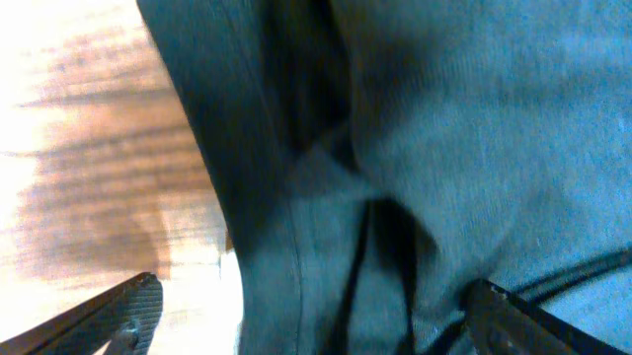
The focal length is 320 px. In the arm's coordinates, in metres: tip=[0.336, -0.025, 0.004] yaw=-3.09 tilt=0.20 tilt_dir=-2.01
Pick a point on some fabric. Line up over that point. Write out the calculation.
Fabric: pixel (411, 124)
Where the gripper would land: (311, 275)
Gap right in the image ≈ 0.026 m
Gap up in the image ≈ 0.049 m
Image right, in the arm's axes = (cos(yaw), sin(yaw)) = (cos(-3.09), sin(-3.09)) = (-0.999, -0.052)
Image up, in the arm's axes = (-sin(yaw), cos(yaw)) = (0.052, -0.999)
Move = gap right * image right + gap up * image up = 0.026 * (-0.999, -0.052) + 0.049 * (0.052, -0.999) = (-0.023, -0.050) m
New position = tip + move = (0.336, -0.025) + (-0.023, -0.050) = (0.313, -0.075) m
Length of the move = sqrt((-0.023)^2 + (-0.050)^2) = 0.055 m
Lined up to begin with (within 0.02 m)? 0.055 >= 0.02, so no
